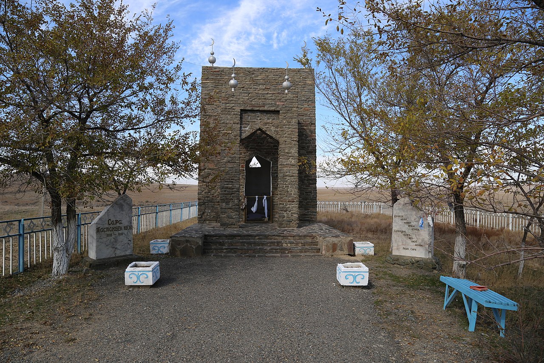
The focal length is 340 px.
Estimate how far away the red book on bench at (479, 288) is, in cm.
519.5
